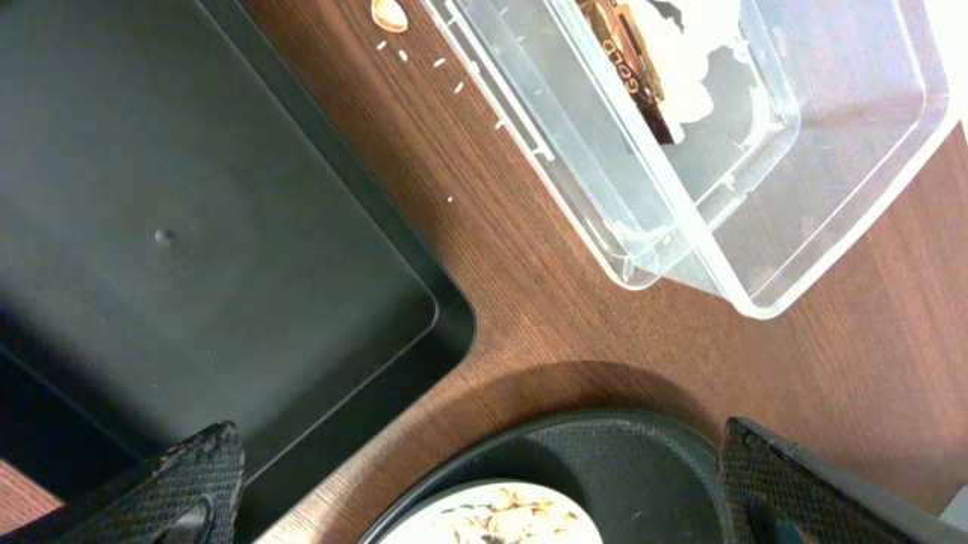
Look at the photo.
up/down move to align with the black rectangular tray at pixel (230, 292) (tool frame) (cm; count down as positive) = 4.5
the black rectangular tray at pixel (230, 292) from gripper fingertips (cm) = 20.1
